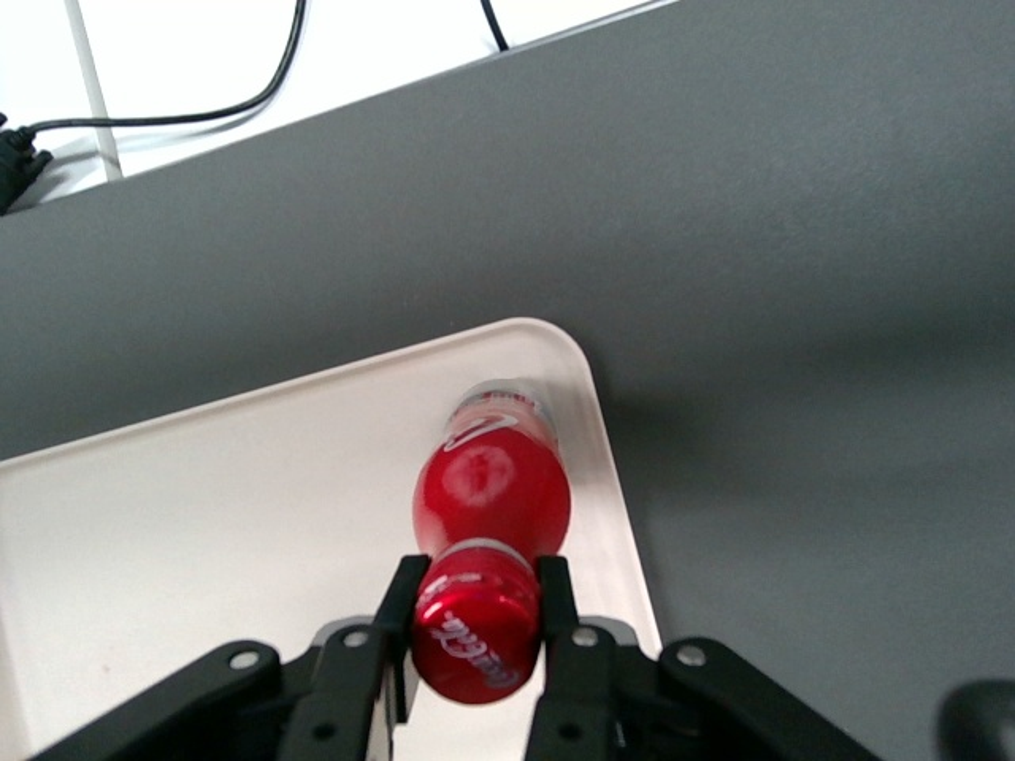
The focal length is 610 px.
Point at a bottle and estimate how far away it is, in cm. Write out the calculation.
Position in the image: (492, 500)
Opposite edges: (417, 542), (560, 542)
Span in pixels = 560 - 417 = 143 px
Actual span ≈ 4.0 cm
Distance from the camera = focal length · actual span / span in pixels = 610 · 4.0 / 143 = 17.1 cm
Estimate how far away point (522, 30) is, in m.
0.309
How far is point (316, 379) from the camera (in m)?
0.316
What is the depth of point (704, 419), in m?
0.292
